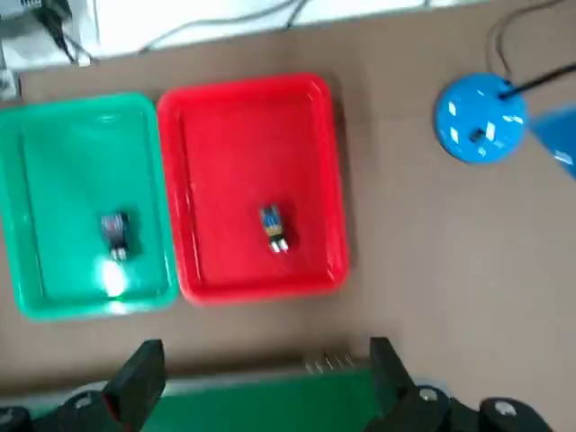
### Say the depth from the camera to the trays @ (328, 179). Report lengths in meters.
0.533m.

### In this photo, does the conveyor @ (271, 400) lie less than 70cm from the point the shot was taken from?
Yes.

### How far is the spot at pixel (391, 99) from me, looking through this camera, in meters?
0.550m.

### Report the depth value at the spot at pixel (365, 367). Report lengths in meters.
0.503m.

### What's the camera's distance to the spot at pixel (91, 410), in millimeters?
92mm.

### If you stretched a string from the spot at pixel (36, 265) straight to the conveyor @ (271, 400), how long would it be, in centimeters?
43.9cm.

